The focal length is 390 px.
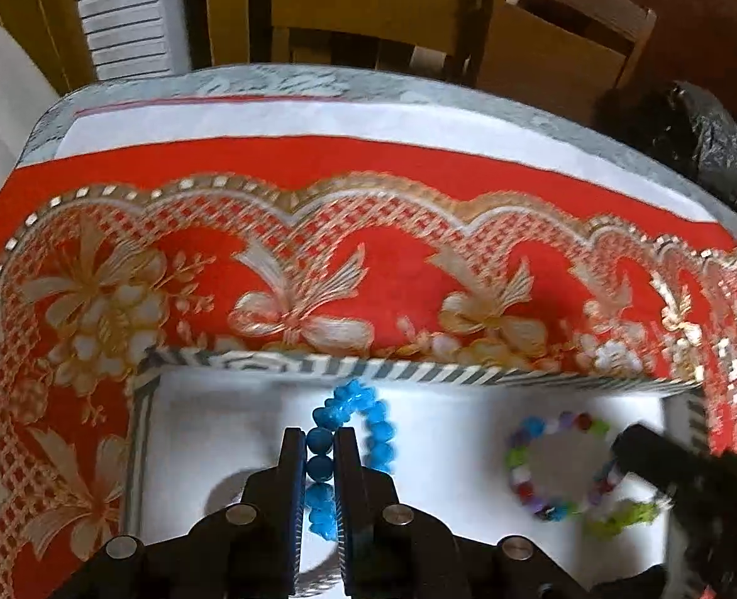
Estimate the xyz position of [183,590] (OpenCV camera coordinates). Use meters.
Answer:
(-0.031, 0.050, 0.047)

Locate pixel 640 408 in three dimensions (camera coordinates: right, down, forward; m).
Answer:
(0.184, 0.065, 0.203)

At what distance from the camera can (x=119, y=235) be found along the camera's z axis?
0.187 metres

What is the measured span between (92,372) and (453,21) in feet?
2.472

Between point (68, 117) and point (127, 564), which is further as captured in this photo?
point (68, 117)

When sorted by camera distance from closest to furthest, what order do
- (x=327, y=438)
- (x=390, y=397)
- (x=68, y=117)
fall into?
(x=327, y=438), (x=390, y=397), (x=68, y=117)

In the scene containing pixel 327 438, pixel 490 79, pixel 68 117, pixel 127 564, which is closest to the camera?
pixel 127 564

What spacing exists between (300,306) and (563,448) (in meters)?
0.161

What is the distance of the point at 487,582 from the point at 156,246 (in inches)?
8.26

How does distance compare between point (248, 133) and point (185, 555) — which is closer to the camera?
point (185, 555)

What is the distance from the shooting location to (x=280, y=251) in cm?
20.2

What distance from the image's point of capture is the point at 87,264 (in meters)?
0.175

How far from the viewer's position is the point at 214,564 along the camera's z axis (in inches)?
2.16

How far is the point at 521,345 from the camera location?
0.208 m

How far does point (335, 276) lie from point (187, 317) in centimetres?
7.9

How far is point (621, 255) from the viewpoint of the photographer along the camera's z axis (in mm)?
269

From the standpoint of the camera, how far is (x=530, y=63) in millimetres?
574

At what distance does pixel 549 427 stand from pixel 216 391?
0.170 metres

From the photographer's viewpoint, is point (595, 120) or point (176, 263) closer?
point (176, 263)

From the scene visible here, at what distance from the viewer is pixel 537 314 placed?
0.724ft

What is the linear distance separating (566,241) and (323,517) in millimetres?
241

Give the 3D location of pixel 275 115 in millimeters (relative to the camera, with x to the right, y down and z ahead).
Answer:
(-63, -135, 252)

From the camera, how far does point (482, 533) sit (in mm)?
155
